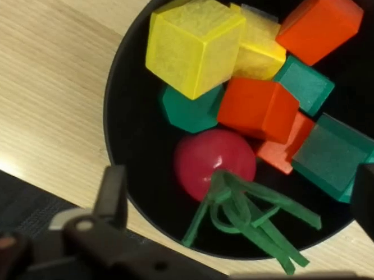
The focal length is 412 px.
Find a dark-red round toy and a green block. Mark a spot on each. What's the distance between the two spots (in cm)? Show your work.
Dark-red round toy: pixel (206, 160), depth ~ 25.5 cm
Green block: pixel (337, 155), depth ~ 23.7 cm
Gap across the image ~ 7.4 cm
Depth gap = 25.5 - 23.7 = 1.8 cm
Straight-line distance = sqrt(gap across the image**2 + depth gap**2) = sqrt(7.4**2 + 1.8**2) = 7.6 cm
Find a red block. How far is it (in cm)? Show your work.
Position in the image: (257, 107)
Edges: (224, 96), (294, 119)
Size in pixels = sqrt((294 - 224)**2 + (119 - 96)**2) = 74 px
Physical size ~ 4.2 cm
Distance = focal length * physical size / size in pixels = 412 * 4.2 / 74 = 23.4 cm
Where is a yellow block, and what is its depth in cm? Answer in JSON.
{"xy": [194, 44], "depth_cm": 20.2}
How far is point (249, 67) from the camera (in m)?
0.240
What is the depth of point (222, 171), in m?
0.248
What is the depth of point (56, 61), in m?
0.287
